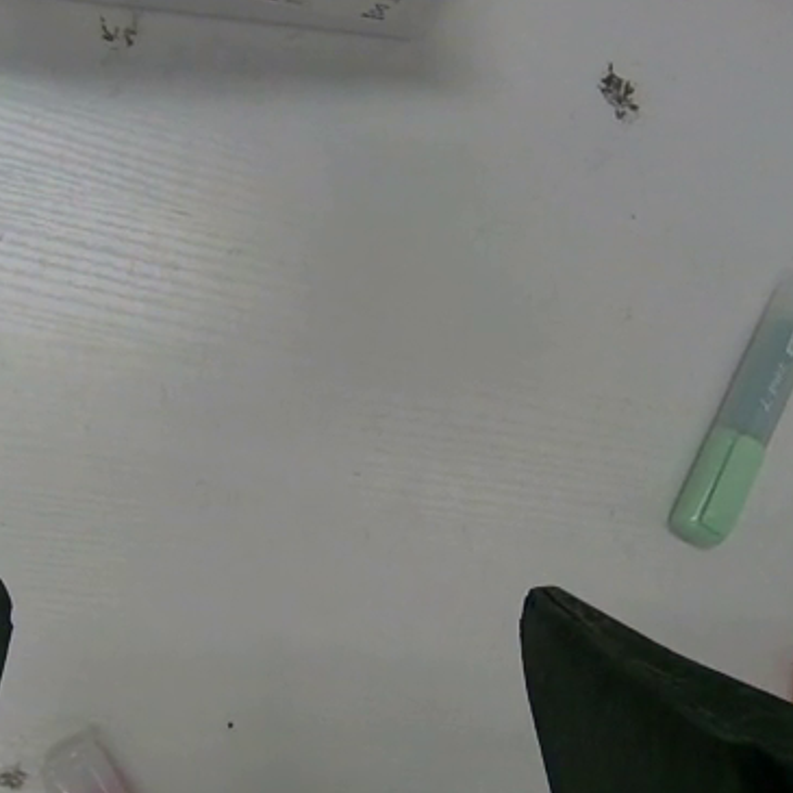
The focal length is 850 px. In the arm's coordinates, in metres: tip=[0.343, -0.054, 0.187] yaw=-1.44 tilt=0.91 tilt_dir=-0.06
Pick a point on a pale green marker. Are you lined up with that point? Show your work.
Pale green marker: pixel (726, 466)
Spot straight below the gripper: (174, 549)
Error right in the image: about 0.219 m
Error up in the image: about 0.032 m
Image right, in the arm's axes = (cos(yaw), sin(yaw)) = (cos(-1.44), sin(-1.44)) = (0.130, -0.991)
Image up, in the arm's axes = (-sin(yaw), cos(yaw)) = (0.991, 0.130)
Move = error right * image right + error up * image up = 0.219 * (0.130, -0.991) + 0.032 * (0.991, 0.130) = (0.060, -0.213) m
Target = tip + move = (0.343, -0.054) + (0.060, -0.213) = (0.403, -0.267) m
Distance to move = sqrt(0.060^2 + (-0.213)^2) = 0.221 m
Lined up (within 0.02 m)? 0.221 >= 0.02, so no
